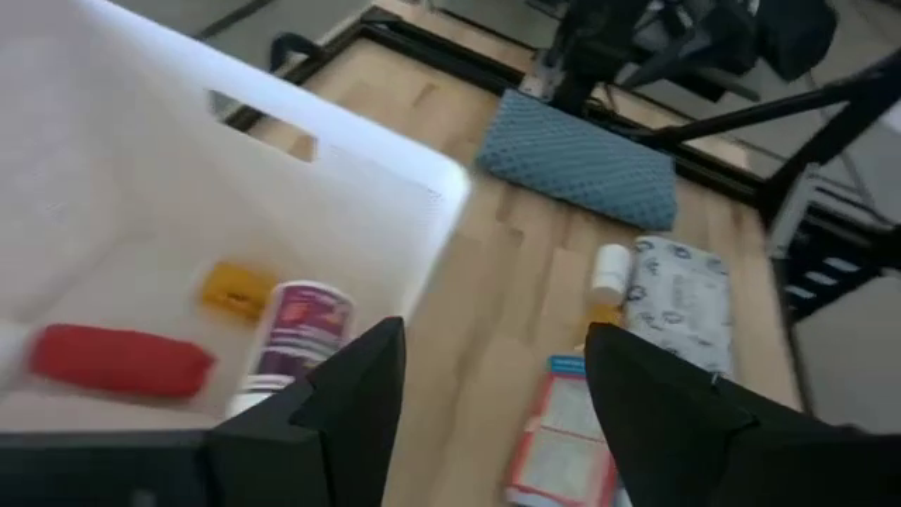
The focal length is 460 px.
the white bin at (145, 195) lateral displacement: left by 11 in
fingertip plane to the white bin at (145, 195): 11 in
